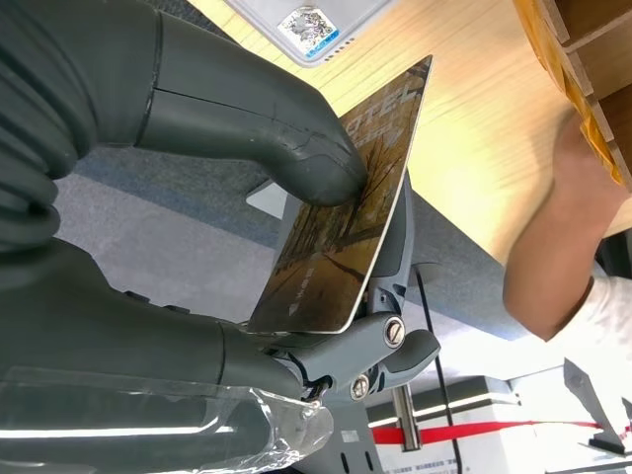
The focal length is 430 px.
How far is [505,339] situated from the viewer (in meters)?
3.842

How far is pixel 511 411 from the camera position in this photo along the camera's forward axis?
5.107 m

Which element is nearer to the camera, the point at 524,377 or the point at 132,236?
the point at 132,236

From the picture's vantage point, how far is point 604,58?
0.658 ft

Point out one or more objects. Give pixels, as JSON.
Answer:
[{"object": "ID card", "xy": [351, 206]}]

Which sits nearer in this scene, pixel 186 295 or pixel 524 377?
pixel 186 295

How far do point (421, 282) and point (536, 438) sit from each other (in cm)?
381.0

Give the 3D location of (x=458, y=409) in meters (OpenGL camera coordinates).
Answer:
(1.778, -2.147, -5.126)

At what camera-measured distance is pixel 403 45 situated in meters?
0.273

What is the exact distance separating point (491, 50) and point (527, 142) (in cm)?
11.1

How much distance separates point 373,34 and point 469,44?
0.218 feet

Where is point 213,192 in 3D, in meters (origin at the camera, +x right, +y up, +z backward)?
(-0.376, 0.167, -1.618)

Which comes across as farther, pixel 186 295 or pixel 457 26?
pixel 186 295

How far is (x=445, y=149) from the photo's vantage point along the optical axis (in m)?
0.357

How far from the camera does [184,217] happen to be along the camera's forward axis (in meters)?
1.737

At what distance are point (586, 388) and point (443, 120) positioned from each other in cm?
339.6

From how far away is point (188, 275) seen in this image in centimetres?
213.7

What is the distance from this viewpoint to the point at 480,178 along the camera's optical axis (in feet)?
1.292
